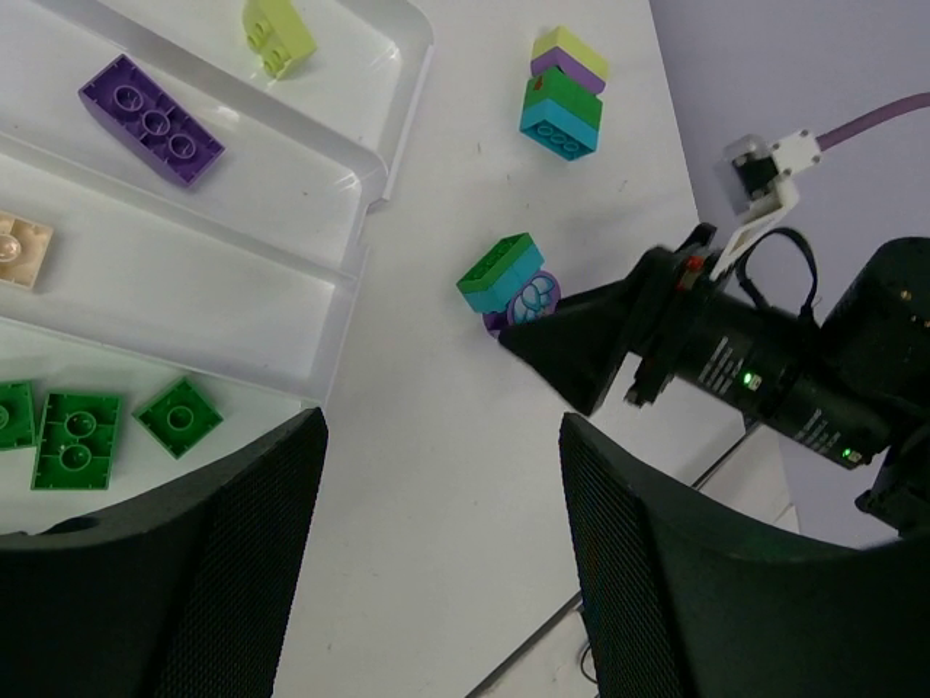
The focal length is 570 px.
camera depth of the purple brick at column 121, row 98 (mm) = 295
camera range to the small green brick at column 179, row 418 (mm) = 306
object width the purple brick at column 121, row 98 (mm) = 35
